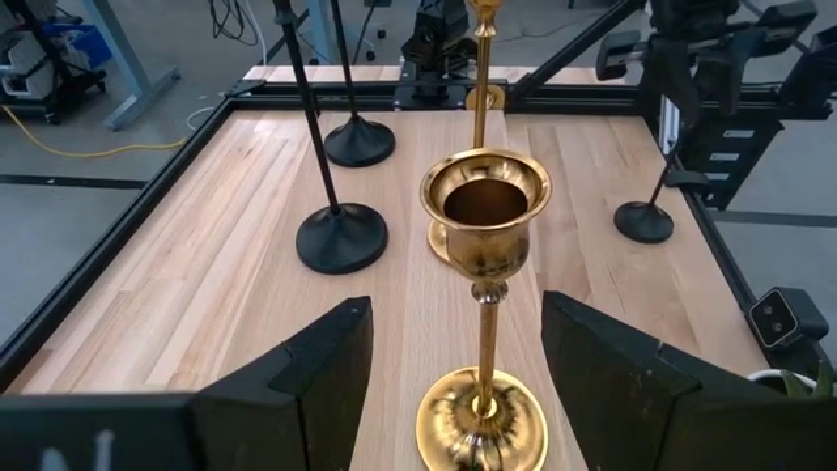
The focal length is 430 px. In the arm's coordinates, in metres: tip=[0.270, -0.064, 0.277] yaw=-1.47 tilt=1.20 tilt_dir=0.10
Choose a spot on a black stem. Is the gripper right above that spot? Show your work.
Black stem: at (289, 30)
Going straight down, the gripper lands: below the picture
Error right in the picture: about -0.077 m
Error up in the picture: about 0.159 m
Picture right, in the arm's axes = (cos(yaw), sin(yaw)) = (cos(-1.47), sin(-1.47)) = (0.101, -0.995)
Picture up, in the arm's axes = (-sin(yaw), cos(yaw)) = (0.995, 0.101)
Move = error right * picture right + error up * picture up = -0.077 * (0.101, -0.995) + 0.159 * (0.995, 0.101) = (0.150, 0.093) m
Goal = tip + move = (0.270, -0.064) + (0.150, 0.093) = (0.420, 0.029) m
Distance to move = sqrt(0.150^2 + 0.093^2) = 0.176 m
Lined up (within 0.02 m)? 0.176 >= 0.02, so no
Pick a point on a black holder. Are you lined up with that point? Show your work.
Black holder: at (361, 141)
Going straight down, the gripper lands: below the picture
Error right in the picture: about -0.067 m
Error up in the picture: about 0.287 m
Picture right, in the arm's axes = (cos(yaw), sin(yaw)) = (cos(-1.47), sin(-1.47)) = (0.101, -0.995)
Picture up, in the arm's axes = (-sin(yaw), cos(yaw)) = (0.995, 0.101)
Move = error right * picture right + error up * picture up = -0.067 * (0.101, -0.995) + 0.287 * (0.995, 0.101) = (0.279, 0.096) m
Goal = tip + move = (0.270, -0.064) + (0.279, 0.096) = (0.549, 0.032) m
Distance to move = sqrt(0.279^2 + 0.096^2) = 0.295 m
Lined up (within 0.02 m)? 0.295 >= 0.02, so no
